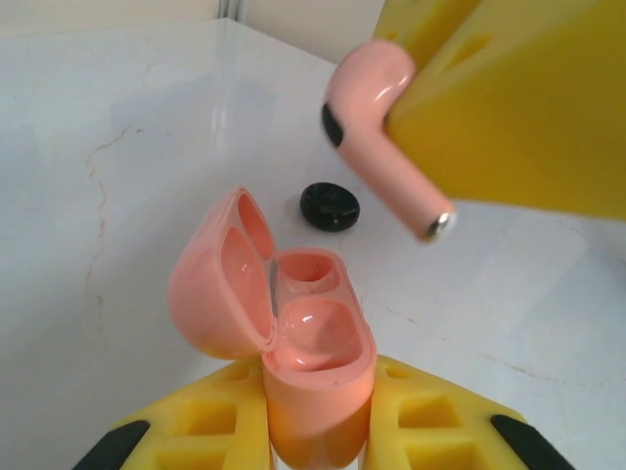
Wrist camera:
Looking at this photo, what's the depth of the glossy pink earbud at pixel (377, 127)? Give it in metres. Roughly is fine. ~0.05 m
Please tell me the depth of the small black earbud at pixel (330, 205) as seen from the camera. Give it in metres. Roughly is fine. ~0.30 m
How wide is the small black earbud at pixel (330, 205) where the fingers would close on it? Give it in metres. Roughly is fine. ~0.05 m
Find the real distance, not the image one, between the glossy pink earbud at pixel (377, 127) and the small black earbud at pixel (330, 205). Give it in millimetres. ~250 mm
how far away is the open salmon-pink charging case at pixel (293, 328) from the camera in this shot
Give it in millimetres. ~76 mm
